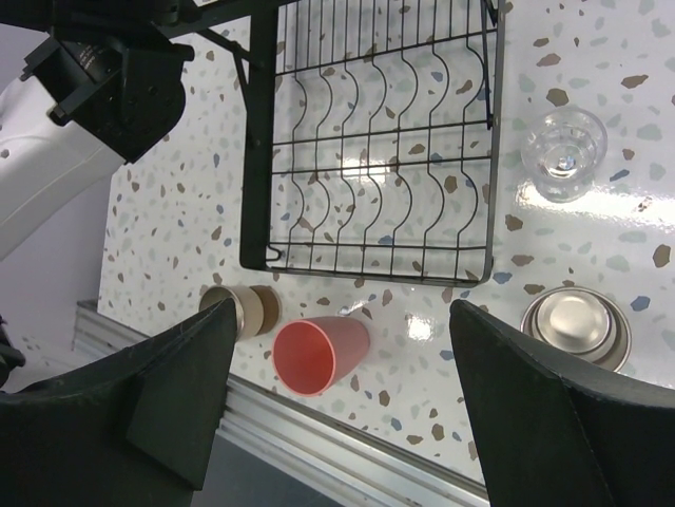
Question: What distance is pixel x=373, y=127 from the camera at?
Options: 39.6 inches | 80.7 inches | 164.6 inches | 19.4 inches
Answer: 19.4 inches

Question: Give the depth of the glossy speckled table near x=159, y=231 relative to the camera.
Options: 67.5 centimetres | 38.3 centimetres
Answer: 67.5 centimetres

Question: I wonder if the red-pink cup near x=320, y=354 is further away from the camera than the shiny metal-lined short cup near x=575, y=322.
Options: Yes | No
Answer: Yes

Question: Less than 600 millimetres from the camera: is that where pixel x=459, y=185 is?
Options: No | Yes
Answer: Yes

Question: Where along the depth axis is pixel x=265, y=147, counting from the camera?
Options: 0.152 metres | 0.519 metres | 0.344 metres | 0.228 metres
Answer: 0.519 metres

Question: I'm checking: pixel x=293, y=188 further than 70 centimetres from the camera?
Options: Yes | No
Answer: No

